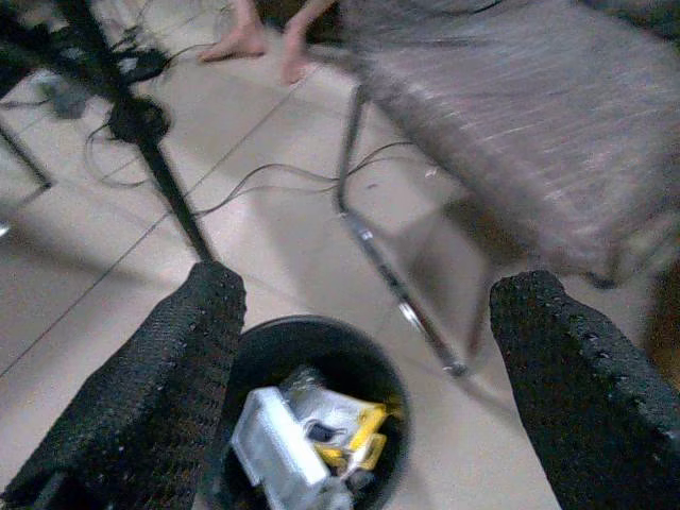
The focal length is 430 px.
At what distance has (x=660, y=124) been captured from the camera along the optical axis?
0.46 metres

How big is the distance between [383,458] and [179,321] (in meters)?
0.49

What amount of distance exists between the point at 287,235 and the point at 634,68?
0.63 meters

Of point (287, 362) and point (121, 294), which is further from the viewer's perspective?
point (121, 294)

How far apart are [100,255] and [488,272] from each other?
787 millimetres

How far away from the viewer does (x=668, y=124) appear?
45.4cm

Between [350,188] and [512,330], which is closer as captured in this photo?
[512,330]

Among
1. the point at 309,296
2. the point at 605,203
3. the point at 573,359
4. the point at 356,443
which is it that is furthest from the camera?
the point at 309,296

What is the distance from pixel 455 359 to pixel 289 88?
79.8 centimetres

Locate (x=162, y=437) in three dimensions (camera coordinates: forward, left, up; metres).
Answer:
(0.062, 0.026, -0.027)

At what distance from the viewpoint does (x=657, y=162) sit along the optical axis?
1.406ft

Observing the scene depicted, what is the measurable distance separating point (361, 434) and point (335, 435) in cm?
3.7

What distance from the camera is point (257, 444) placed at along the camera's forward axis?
52.4 centimetres

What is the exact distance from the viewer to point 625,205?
0.41m

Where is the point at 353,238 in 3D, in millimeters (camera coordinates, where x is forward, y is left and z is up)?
(888, -29, 25)

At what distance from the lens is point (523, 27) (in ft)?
1.89

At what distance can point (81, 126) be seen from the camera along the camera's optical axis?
1.09m

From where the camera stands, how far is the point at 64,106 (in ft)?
3.70

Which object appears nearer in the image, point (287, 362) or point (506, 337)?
point (506, 337)

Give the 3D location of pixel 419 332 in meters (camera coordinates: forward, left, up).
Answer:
(0.777, -0.144, -0.146)

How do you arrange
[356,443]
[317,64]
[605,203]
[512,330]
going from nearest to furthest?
[512,330] < [605,203] < [356,443] < [317,64]

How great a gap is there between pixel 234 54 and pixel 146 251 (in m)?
0.67

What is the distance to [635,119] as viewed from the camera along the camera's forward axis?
0.46 meters
